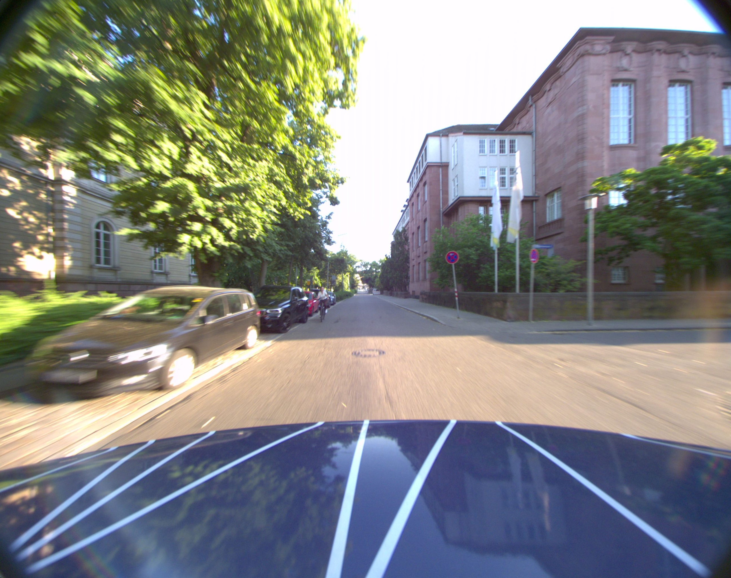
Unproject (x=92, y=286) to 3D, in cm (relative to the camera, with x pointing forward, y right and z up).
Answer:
(1765, -1891, 37)

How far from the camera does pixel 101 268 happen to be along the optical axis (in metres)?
18.3

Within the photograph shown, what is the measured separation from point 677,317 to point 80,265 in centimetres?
3300

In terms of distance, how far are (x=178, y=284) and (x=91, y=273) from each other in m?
8.23

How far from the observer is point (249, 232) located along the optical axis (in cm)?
1066

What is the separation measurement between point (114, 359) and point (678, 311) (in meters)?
18.5

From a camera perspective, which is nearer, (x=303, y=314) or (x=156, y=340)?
(x=156, y=340)

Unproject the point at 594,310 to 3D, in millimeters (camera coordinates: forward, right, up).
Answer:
(10998, 9752, -782)

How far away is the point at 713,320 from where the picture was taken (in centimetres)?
1115

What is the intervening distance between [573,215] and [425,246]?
13.7 meters

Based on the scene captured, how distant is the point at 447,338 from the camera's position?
336 inches

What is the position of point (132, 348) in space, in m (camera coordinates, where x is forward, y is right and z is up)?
(3.76, -3.44, -0.84)

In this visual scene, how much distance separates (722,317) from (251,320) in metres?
19.1

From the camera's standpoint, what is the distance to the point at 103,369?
341 centimetres

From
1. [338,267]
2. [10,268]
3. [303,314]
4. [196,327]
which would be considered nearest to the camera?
[196,327]

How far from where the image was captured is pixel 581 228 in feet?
59.3

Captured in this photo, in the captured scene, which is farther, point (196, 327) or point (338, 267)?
point (338, 267)

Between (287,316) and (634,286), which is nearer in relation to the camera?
(287,316)

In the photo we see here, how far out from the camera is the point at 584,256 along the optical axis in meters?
18.0

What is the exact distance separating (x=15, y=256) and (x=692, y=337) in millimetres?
30992

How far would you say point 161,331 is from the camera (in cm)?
432

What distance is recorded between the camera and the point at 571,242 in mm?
18921

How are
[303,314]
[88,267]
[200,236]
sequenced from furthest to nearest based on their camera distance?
[88,267], [303,314], [200,236]
